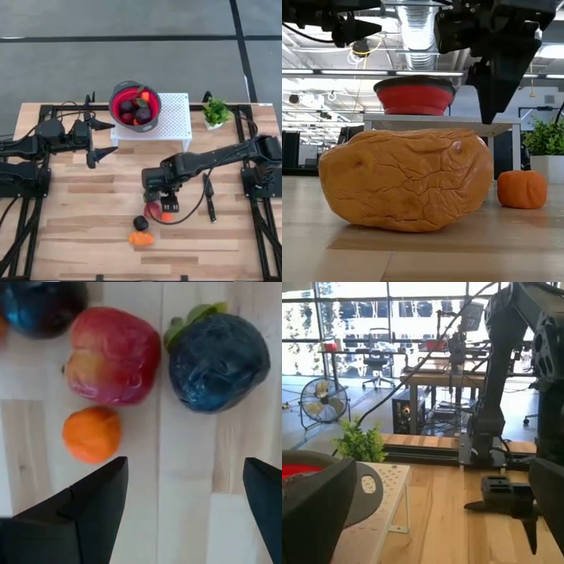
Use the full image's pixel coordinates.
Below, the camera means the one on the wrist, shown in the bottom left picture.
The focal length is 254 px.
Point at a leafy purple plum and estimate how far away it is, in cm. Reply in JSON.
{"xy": [219, 352], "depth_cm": 13.9}
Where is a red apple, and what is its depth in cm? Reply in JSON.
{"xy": [112, 356], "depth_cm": 14.4}
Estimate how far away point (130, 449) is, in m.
0.209
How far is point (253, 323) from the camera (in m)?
0.181
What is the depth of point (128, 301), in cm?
18.5
